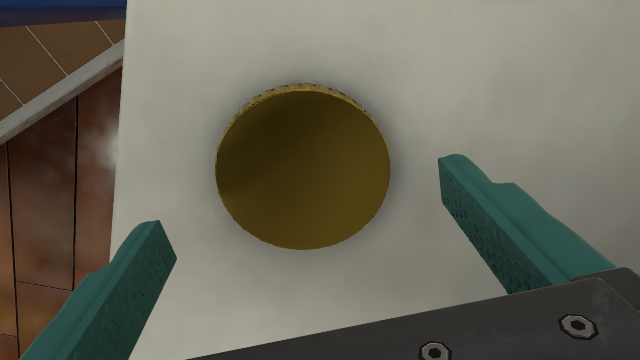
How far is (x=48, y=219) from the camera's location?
0.819 meters

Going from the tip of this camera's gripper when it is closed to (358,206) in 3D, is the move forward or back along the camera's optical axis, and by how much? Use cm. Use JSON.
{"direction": "forward", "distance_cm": 3.3}

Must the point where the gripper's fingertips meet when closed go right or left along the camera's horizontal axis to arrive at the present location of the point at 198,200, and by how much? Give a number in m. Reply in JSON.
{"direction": "left", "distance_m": 0.055}

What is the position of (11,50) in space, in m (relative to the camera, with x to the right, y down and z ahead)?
(-0.437, -0.183, 0.537)

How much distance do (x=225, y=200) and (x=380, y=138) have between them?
0.078 metres

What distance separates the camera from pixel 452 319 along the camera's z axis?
60 millimetres

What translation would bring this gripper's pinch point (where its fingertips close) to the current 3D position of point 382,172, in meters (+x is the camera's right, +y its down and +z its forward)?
(0.037, -0.016, 0.026)

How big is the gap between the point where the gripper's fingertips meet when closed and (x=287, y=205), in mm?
32

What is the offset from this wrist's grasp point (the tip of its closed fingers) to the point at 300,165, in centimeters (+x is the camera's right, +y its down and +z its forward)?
(-0.2, -1.9, 2.2)

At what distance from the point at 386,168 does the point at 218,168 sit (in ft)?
0.254

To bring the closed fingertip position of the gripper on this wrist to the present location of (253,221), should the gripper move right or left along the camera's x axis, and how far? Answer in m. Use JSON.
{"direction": "left", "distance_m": 0.025}

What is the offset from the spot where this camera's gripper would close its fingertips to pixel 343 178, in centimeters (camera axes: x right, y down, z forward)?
(1.8, -1.3, 2.6)

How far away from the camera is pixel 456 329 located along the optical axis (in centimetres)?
5.8

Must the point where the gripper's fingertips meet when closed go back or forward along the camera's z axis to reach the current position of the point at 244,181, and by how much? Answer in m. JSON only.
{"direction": "forward", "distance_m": 0.024}

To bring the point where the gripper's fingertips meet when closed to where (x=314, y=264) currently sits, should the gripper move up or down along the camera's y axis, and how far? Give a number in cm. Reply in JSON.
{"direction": "down", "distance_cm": 3.6}

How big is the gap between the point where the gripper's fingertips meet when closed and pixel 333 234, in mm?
44

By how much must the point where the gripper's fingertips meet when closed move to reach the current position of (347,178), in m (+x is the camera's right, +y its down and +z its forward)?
(0.020, -0.013, 0.026)

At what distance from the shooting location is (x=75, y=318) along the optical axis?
0.336ft

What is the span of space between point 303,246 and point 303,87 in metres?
0.079

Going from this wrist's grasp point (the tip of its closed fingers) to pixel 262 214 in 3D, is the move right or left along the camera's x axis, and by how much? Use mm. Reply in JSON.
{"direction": "left", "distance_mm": 21}
